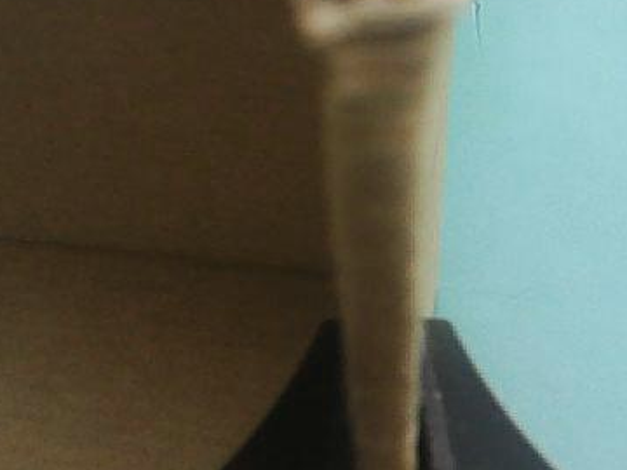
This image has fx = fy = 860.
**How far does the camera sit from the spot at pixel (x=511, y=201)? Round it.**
25 cm.

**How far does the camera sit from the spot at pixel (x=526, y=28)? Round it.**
27 cm.

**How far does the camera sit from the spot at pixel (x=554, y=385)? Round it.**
22 cm.

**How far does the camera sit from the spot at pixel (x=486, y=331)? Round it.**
23 cm.

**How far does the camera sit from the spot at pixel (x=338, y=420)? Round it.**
9 cm.

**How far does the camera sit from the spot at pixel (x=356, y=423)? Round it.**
9 cm.

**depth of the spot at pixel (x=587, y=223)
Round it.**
24 cm or so.

